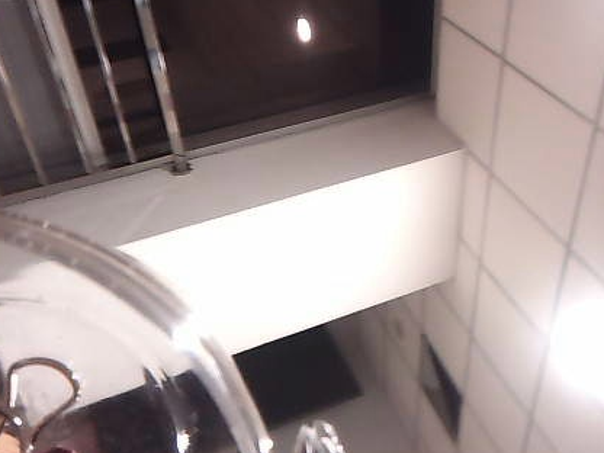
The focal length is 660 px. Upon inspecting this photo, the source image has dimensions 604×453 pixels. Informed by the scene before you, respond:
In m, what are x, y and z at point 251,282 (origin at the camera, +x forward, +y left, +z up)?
(3.281, 0.245, -0.274)

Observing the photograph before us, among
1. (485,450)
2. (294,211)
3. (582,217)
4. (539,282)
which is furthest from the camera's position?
(485,450)

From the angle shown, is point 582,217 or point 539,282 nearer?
point 582,217

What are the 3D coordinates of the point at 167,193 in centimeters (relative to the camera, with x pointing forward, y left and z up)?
(320.2, 64.2, 15.8)

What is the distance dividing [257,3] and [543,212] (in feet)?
5.389

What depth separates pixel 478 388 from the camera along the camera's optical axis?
3.561 m

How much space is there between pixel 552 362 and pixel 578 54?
4.405 feet

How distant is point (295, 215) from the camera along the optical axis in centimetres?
312.1

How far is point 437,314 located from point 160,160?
178.4cm

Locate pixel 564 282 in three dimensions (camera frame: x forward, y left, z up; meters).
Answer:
(2.604, -1.046, -0.223)

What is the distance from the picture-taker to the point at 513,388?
126.93 inches

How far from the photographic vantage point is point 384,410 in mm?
4842

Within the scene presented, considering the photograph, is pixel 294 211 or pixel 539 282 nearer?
pixel 539 282

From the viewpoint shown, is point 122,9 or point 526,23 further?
point 122,9

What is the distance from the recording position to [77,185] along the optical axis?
3.313 meters

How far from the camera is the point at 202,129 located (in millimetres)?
3430

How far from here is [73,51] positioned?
3.032 meters

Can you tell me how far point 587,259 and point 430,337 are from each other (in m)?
1.695

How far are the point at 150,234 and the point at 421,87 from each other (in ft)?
5.157

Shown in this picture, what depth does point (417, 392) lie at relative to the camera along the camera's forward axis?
4361mm

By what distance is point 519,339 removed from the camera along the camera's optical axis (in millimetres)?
3044

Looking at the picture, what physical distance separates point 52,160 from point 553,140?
7.605ft

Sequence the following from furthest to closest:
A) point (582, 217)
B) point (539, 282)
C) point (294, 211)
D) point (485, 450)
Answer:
point (485, 450) → point (294, 211) → point (539, 282) → point (582, 217)
